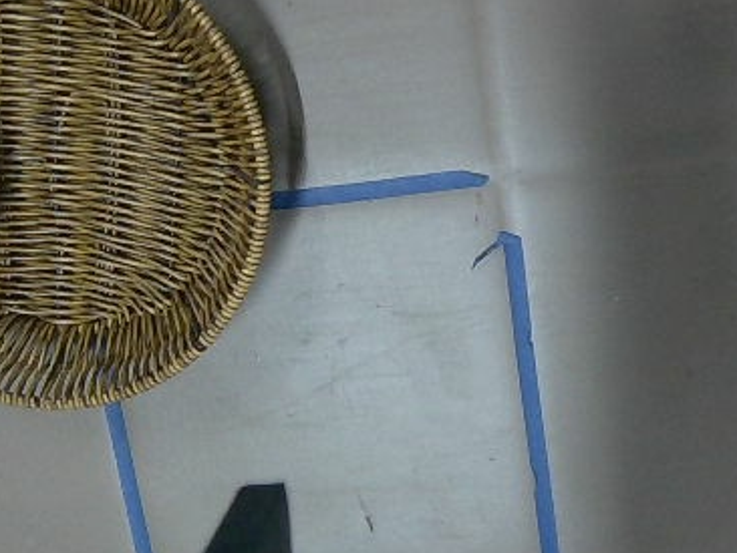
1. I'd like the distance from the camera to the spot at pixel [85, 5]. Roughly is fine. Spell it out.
Nineteen inches
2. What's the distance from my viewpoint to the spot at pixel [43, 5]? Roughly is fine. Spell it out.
Nineteen inches
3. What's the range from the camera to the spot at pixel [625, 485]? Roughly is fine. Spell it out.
Twenty inches
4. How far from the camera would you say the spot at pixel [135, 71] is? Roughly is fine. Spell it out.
Nineteen inches
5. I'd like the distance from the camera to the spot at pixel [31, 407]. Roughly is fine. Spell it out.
Twenty-one inches
